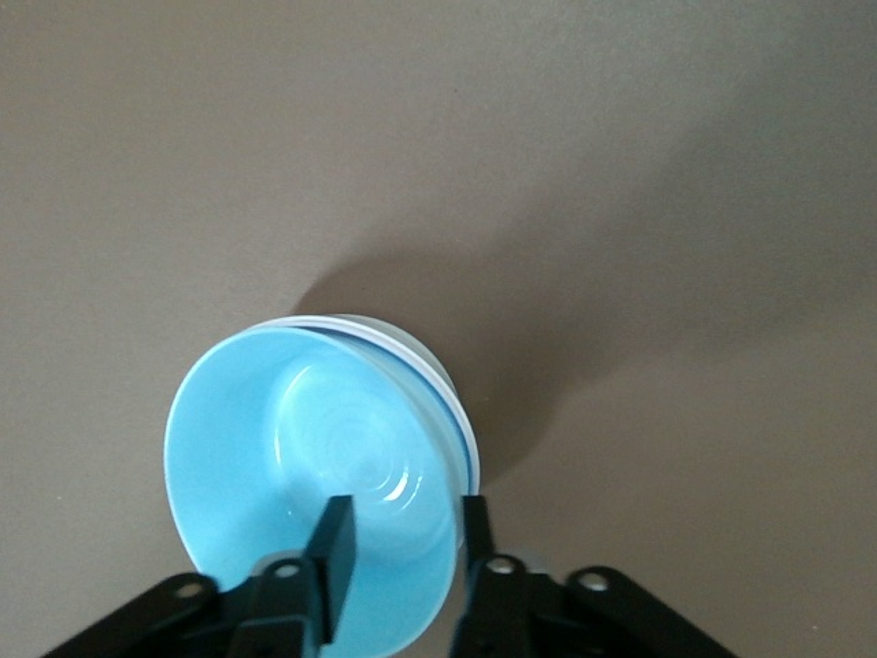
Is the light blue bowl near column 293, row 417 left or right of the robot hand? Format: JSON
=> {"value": "left"}
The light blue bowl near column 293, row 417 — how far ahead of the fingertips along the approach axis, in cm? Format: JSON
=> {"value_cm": 5.2}
